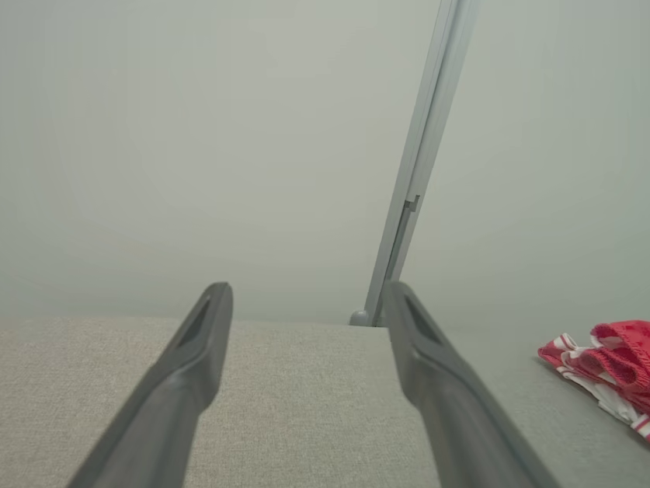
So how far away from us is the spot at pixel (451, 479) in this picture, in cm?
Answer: 6.2 centimeters
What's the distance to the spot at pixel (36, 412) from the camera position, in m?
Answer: 0.284 meters
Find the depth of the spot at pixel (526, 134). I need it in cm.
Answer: 76.3 centimeters
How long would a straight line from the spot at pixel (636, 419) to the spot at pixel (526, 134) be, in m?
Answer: 0.556 meters
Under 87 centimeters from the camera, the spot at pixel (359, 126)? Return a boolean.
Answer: true
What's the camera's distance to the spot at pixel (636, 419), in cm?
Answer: 38.2 centimeters
